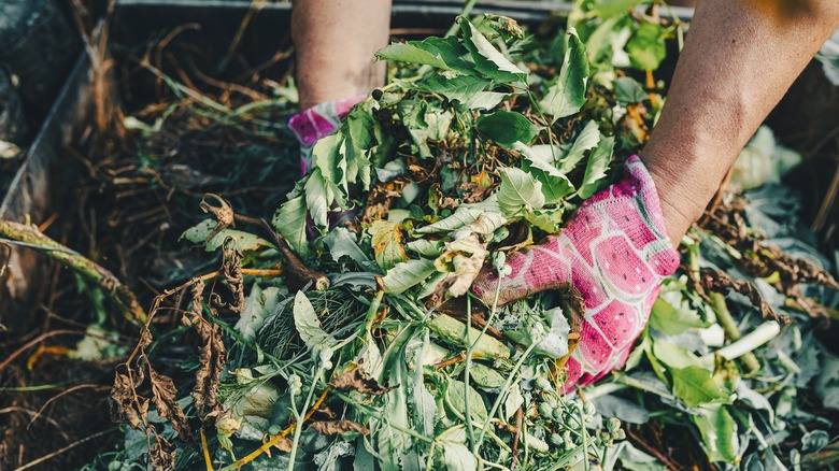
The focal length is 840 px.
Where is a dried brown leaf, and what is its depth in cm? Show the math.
Location: (207, 354)
Edges: (199, 280), (210, 413)
Apparent span = sqrt((210 - 199)^2 + (413 - 280)^2) = 133 px
True span ≈ 10.1 cm
Depth = focal length * true span / apparent span = 840 * 10.1 / 133 = 63.8 cm
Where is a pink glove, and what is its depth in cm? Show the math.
Location: (600, 270)
Edges: (566, 386), (648, 173)
Apparent span = sqrt((648 - 566)^2 + (386 - 173)^2) = 228 px
True span ≈ 18.7 cm
Depth = focal length * true span / apparent span = 840 * 18.7 / 228 = 68.9 cm
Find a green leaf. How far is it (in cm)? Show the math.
Location: (428, 53)
Edges: (375, 53), (467, 54)
Apparent span = sqrt((467 - 375)^2 + (54 - 53)^2) = 92 px
True span ≈ 7.3 cm
Depth = focal length * true span / apparent span = 840 * 7.3 / 92 = 66.7 cm
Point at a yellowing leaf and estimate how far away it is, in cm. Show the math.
Location: (387, 243)
Edges: (381, 220), (393, 267)
Apparent span = sqrt((393 - 381)^2 + (267 - 220)^2) = 49 px
True span ≈ 3.7 cm
Depth = focal length * true span / apparent span = 840 * 3.7 / 49 = 63.4 cm
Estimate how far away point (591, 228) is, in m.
0.695
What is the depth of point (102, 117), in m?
1.020
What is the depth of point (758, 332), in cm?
78.8
